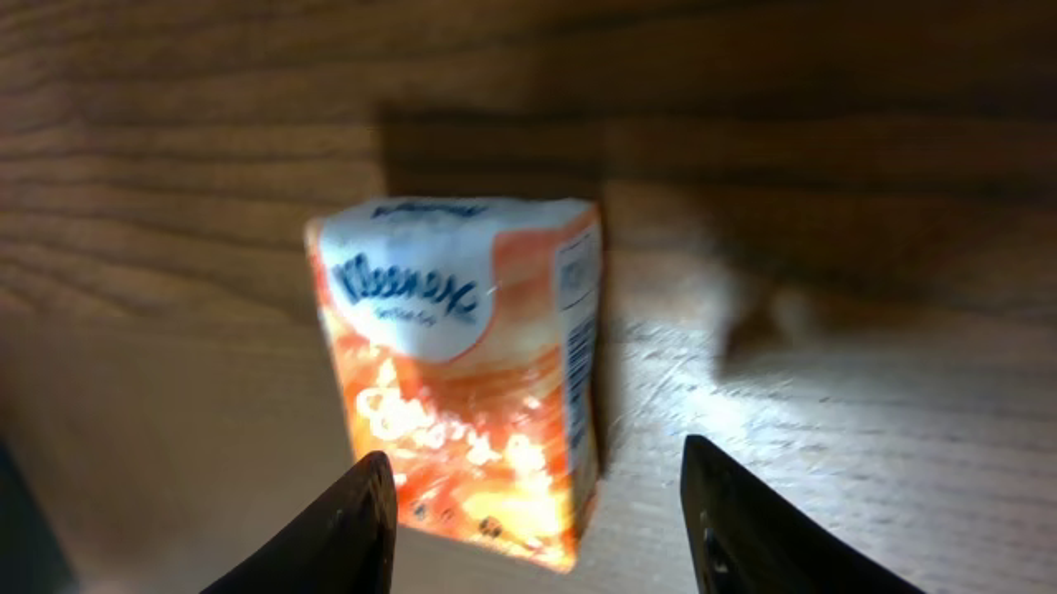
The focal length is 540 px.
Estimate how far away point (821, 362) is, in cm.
10.0
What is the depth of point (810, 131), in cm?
8.7
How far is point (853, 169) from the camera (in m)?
0.087
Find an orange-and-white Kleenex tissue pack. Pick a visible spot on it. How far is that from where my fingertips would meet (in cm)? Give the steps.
Where the fingertips would meet: at (522, 491), depth ≈ 9.5 cm
Orange-and-white Kleenex tissue pack: at (456, 279), depth ≈ 8.9 cm
Ahead = object depth - fingertip depth = 8.9 - 9.5 = -0.6 cm
Right of the fingertips ≈ -1.1 cm
Down from the fingertips ≈ -3.7 cm
Total distance = √(ahead² + right² + down²) = √((-0.6)² + (-1.1)² + (-3.7)²) = 3.9 cm
